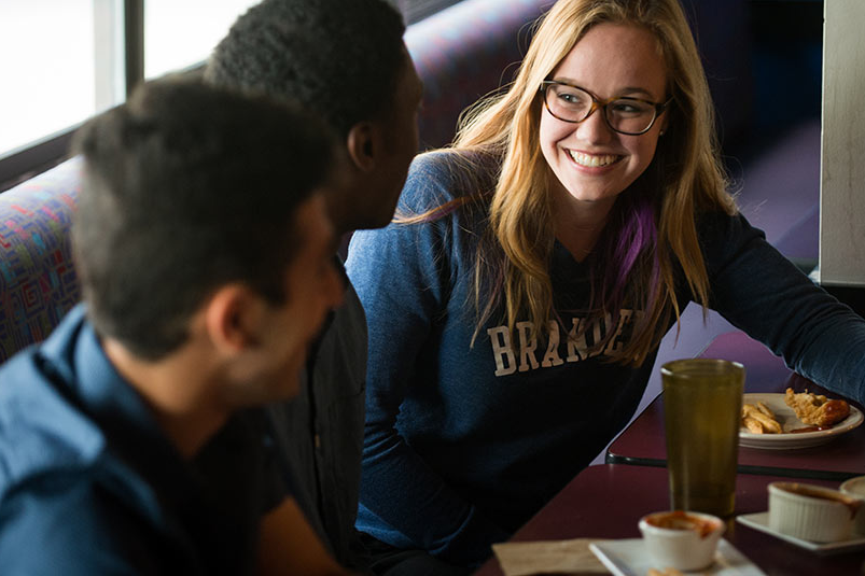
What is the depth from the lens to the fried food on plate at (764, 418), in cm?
253.9
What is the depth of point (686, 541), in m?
2.182
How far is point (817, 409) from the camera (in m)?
2.576
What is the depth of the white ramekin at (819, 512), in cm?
224.1
